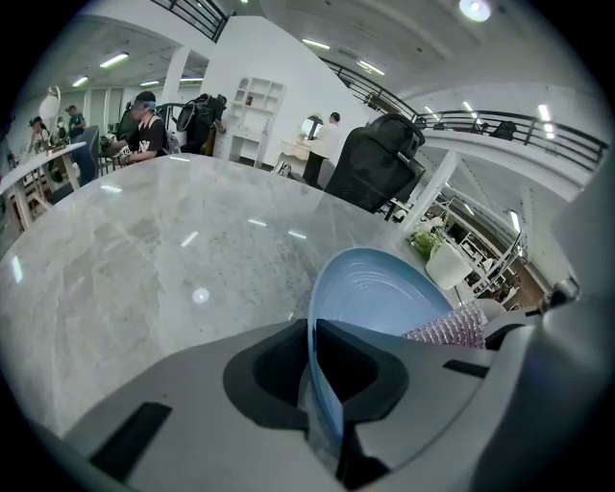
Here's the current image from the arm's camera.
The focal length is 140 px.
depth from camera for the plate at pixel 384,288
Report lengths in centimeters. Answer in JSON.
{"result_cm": 18.7}

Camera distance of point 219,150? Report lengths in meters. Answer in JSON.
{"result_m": 2.366}

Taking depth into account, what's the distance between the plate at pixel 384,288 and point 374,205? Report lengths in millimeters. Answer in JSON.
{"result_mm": 783}

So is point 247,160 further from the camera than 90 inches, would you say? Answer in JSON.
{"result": true}

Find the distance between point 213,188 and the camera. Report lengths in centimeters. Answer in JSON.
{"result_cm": 23.1}

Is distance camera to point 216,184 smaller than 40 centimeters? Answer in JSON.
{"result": true}

